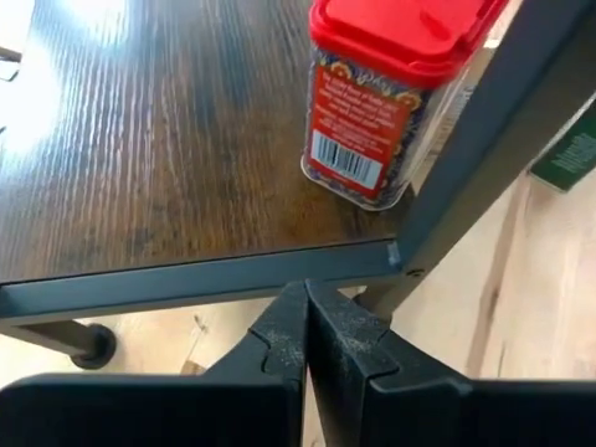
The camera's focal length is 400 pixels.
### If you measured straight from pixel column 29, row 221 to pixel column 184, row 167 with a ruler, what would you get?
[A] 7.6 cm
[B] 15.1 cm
A

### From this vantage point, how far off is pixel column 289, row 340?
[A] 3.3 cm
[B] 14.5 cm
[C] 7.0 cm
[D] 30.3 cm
C

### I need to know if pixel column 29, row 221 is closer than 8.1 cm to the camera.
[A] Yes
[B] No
B

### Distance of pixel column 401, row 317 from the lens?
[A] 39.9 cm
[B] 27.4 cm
B

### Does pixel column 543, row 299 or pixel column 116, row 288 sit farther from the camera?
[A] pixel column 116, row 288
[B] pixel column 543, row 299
B

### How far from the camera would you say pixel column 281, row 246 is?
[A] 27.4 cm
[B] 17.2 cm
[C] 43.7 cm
B

